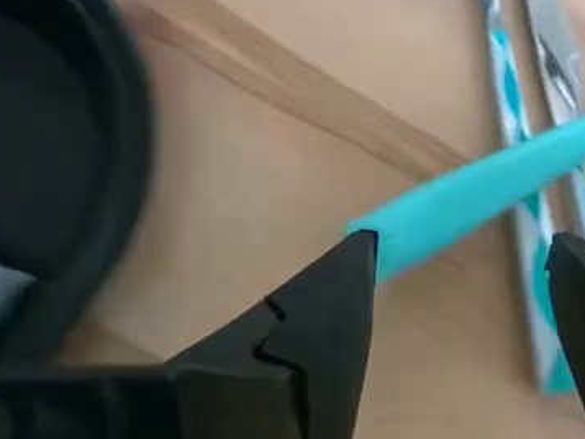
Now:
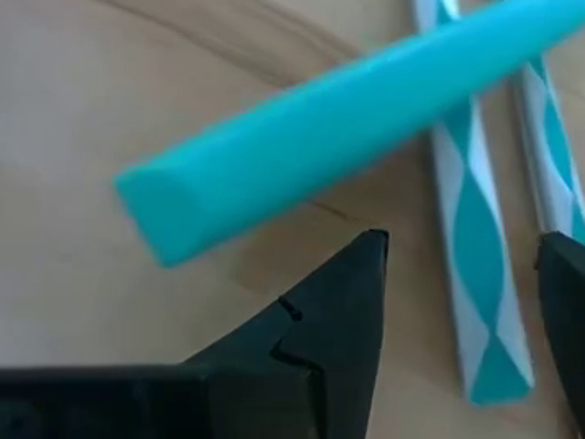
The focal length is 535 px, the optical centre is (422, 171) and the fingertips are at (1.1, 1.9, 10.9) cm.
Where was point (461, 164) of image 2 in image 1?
[536, 229]
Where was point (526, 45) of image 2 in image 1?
[578, 155]
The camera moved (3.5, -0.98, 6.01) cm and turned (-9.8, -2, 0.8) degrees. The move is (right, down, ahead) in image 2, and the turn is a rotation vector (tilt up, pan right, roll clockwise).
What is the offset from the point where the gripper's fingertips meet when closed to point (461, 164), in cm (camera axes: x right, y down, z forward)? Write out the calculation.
Match in image 1: (536, 229)
Lens distortion: small
Corrected for the turn = (536, 229) rotated by (9.8, 2, -0.8) degrees = (555, 136)
Shift in x = 555 − 461 = 94 px
Pixels from centre = 555 − 422 = 133 px
Depth = (focal length × move right − pixels from centre × move ahead) ÷ shift = (535 × 3.5 − 133 × 6.01) ÷ 94 = (1872.5 − 799.33) ÷ 94 = 1073.17 ÷ 94 = 11.4 cm
Right of the camera = (x − centre x) × depth ÷ focal length = (461 − 422) × 11.4 ÷ 535 = 0.8 cm
Down from the camera = (y − centre y) × depth ÷ focal length = (164 − 171) × 11.4 ÷ 535 = -0.1 cm
From the fingertips = (right, down, depth) − fingertips = (0.8, -0.1, 11.4) − (1.1, 1.9, 10.9) = (-0.3, -2.0, 0.5) cm
If I closed now, would that point be between the fingertips? maybe
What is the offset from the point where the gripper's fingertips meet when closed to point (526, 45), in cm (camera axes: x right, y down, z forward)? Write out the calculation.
Match in image 1: (578, 155)
Lens distortion: small
Corrected for the turn = (578, 155) rotated by (9.8, 2, -0.8) degrees = (601, 59)
Shift in x = 601 − 526 = 75 px
Pixels from centre = 601 − 422 = 179 px
Depth = (focal length × move right − pixels from centre × move ahead) ÷ shift = (535 × 3.5 − 179 × 6.01) ÷ 75 = (1872.5 − 1075.79) ÷ 75 = 796.71 ÷ 75 = 10.6 cm
Right of the camera = (x − centre x) × depth ÷ focal length = (526 − 422) × 10.6 ÷ 535 = 2.1 cm
Down from the camera = (y − centre y) × depth ÷ focal length = (45 − 171) × 10.6 ÷ 535 = -2.5 cm
From the fingertips = (right, down, depth) − fingertips = (2.1, -2.5, 10.6) − (1.1, 1.9, 10.9) = (1.0, -4.4, -0.3) cm
If I closed now, would that point be between the fingertips? no
